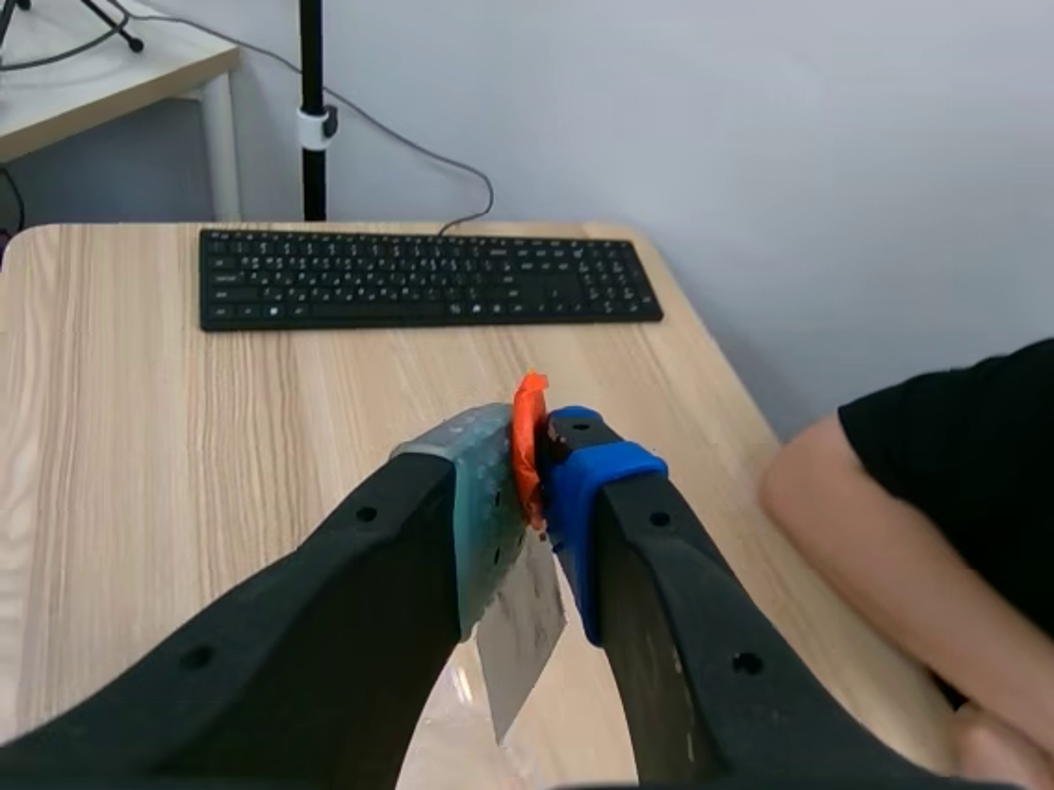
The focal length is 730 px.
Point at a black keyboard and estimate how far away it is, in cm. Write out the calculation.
Pixel: (429, 275)
Edge pixels: (199, 280), (648, 280)
Apparent size = 648 - 199 = 449 px
Real size ≈ 41.0 cm
Depth = focal length × real size / apparent size = 730 × 41.0 / 449 = 66.7 cm
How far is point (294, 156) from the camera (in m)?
0.943
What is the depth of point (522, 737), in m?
0.435
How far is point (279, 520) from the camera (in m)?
0.485
